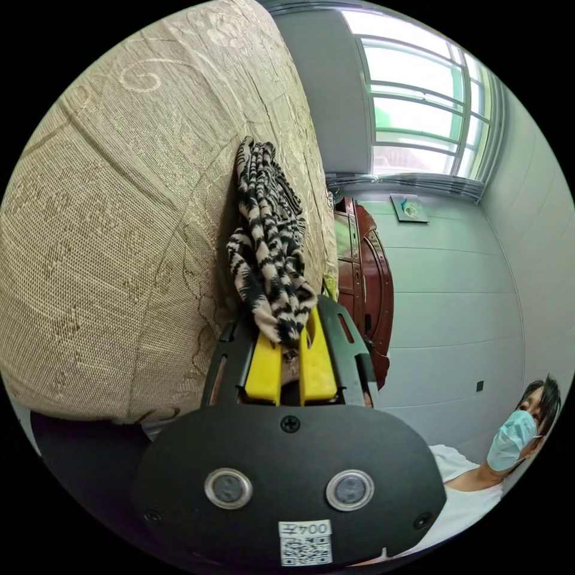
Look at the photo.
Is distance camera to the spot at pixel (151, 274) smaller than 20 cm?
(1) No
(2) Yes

(2) Yes

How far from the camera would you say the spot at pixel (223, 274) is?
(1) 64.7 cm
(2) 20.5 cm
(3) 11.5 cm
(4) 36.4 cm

(2) 20.5 cm

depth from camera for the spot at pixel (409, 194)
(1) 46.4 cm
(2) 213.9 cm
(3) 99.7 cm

(2) 213.9 cm

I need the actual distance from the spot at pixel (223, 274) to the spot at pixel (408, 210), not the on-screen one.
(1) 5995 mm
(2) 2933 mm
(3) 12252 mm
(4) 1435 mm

(2) 2933 mm

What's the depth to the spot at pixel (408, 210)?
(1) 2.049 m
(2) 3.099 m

(1) 2.049 m

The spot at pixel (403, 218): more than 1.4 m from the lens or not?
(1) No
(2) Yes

(2) Yes

